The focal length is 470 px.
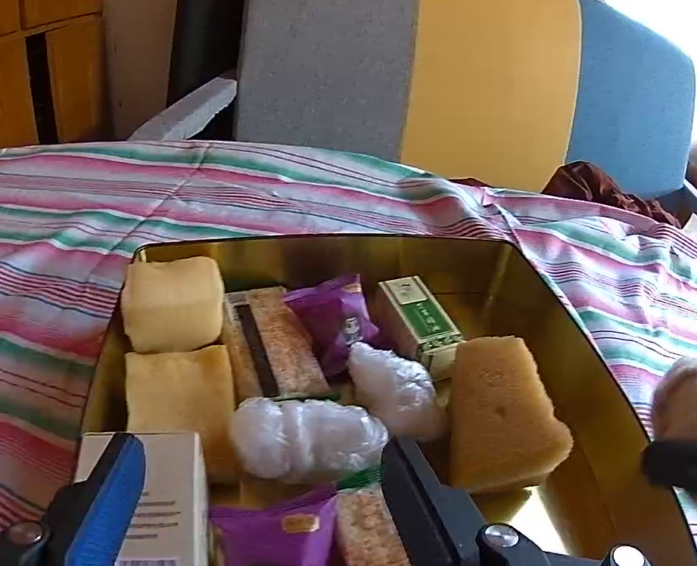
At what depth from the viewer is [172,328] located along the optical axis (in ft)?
0.762

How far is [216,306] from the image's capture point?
9.47 inches

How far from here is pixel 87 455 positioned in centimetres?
15.0

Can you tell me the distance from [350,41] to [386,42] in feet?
0.250

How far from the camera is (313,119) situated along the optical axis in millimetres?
963

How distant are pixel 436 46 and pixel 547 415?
88.4cm

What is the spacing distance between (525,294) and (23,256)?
407mm

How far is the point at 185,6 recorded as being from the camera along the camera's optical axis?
92.5 centimetres

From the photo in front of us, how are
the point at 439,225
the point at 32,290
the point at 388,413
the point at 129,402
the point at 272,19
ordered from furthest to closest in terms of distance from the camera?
the point at 272,19, the point at 439,225, the point at 32,290, the point at 388,413, the point at 129,402

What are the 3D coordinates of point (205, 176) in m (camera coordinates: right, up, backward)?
(-0.150, 0.116, -0.474)

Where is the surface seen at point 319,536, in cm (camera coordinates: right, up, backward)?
(-0.8, -9.6, -15.9)

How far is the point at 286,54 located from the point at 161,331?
0.857 m

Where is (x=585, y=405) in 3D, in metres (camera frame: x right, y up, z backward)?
(0.149, -0.070, -0.254)

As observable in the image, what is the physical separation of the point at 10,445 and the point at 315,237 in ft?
0.755

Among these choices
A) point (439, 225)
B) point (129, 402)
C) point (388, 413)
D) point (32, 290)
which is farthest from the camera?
point (439, 225)

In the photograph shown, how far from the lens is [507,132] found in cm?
93.9

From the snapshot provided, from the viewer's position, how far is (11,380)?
23.0 centimetres

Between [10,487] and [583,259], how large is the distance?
52.1 centimetres

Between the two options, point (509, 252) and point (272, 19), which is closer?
point (509, 252)

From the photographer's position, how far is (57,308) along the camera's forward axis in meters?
0.291

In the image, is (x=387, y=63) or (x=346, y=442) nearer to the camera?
(x=346, y=442)

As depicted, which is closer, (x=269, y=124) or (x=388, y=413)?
(x=388, y=413)

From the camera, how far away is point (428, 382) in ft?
0.807
